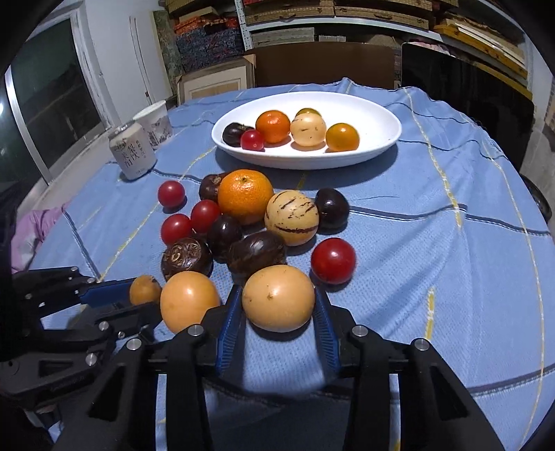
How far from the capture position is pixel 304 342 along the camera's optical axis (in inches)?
4.63

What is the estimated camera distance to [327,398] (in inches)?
3.68

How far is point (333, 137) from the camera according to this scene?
0.201 m

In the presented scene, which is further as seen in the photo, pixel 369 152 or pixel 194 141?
pixel 194 141

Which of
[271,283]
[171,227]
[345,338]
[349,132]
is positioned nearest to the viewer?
[345,338]

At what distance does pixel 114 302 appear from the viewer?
12.7cm

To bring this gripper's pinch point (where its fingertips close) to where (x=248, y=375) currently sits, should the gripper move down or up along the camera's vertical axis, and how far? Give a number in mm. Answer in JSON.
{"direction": "down", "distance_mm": 47}

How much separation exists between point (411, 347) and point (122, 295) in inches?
7.50

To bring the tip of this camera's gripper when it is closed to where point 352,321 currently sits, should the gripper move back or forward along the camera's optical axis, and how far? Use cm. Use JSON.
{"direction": "back", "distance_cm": 4.2}

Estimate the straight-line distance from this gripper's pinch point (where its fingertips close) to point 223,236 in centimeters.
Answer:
5.8

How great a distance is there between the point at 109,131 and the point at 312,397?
159.9 cm

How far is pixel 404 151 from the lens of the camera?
0.230 metres

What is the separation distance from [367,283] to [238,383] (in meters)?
0.105

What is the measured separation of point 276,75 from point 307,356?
1392mm

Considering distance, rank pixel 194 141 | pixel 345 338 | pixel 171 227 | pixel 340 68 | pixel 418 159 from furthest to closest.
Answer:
1. pixel 340 68
2. pixel 194 141
3. pixel 418 159
4. pixel 171 227
5. pixel 345 338

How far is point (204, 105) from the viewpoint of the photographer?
50.3cm

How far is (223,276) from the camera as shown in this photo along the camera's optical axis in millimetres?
155

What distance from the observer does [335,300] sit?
0.429ft

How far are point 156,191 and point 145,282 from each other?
16.2 centimetres

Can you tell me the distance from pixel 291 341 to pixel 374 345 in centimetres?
6.3

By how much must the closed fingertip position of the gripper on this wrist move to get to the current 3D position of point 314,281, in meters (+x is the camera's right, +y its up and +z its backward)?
(0.023, 0.006, -0.014)

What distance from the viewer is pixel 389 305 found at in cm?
11.6

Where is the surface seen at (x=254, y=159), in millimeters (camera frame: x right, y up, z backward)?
(-25, 76, -201)

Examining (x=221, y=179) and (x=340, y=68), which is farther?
(x=340, y=68)

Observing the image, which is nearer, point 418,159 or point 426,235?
point 426,235

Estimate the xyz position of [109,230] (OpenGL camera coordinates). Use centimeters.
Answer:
(-22.4, 0.9, -21.6)

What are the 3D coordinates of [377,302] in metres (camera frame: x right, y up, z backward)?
(0.063, -0.042, -0.123)
